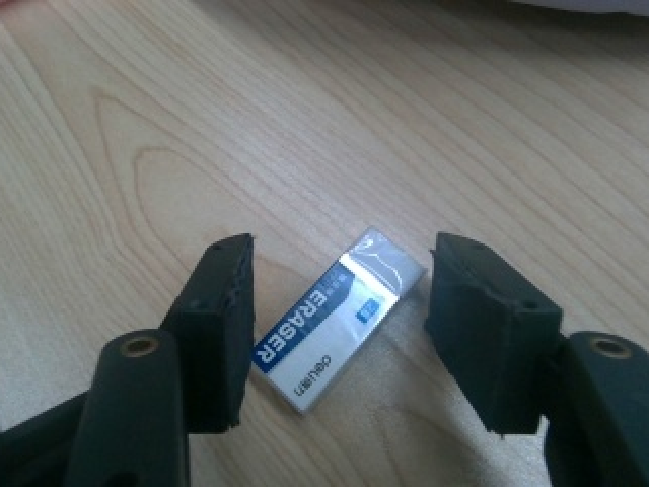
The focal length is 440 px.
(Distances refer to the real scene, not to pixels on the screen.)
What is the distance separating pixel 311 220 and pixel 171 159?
4.7 cm

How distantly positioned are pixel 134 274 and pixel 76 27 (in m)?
0.101

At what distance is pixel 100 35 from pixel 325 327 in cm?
13.2

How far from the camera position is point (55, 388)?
0.335 feet

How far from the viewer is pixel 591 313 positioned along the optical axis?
11.0 cm

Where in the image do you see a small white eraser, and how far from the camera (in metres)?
(337, 319), 0.097 metres

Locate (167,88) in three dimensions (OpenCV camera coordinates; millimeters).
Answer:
(-51, -50, 140)

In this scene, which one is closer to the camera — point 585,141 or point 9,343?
point 9,343

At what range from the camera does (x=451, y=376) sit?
0.341ft

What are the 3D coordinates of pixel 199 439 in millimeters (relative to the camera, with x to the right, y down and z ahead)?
(-28, 44, 98)

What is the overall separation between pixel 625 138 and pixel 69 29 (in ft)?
0.606

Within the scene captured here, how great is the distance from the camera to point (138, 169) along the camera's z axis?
12.7 centimetres

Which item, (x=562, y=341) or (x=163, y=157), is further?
(x=163, y=157)

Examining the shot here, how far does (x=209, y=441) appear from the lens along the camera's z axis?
0.098 metres

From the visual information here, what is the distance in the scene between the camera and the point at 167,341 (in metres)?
0.065

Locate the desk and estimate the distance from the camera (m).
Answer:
(59,183), 0.125 m

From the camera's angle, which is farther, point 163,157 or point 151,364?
point 163,157

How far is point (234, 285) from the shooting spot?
0.076m

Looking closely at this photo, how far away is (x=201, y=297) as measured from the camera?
0.229 feet
